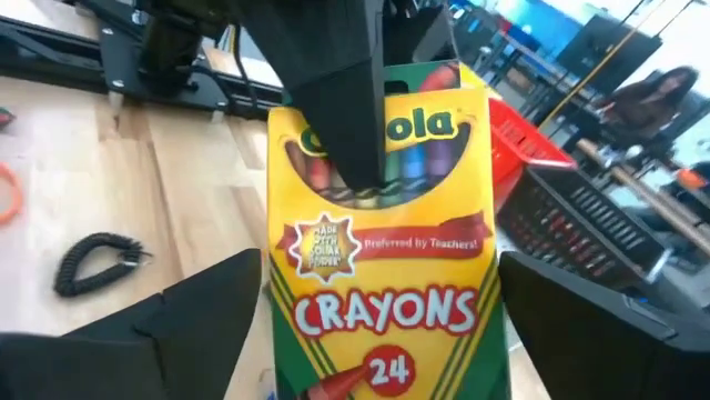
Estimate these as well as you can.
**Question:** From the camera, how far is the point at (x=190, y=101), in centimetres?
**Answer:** 40.3 cm

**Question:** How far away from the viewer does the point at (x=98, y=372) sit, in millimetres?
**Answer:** 47 mm

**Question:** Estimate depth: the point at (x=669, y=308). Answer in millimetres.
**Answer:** 1985 mm

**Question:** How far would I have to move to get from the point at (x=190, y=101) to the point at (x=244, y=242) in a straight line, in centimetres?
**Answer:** 18.6 cm

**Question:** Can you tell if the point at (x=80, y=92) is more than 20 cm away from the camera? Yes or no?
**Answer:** yes

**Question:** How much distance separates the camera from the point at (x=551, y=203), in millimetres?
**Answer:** 261 mm

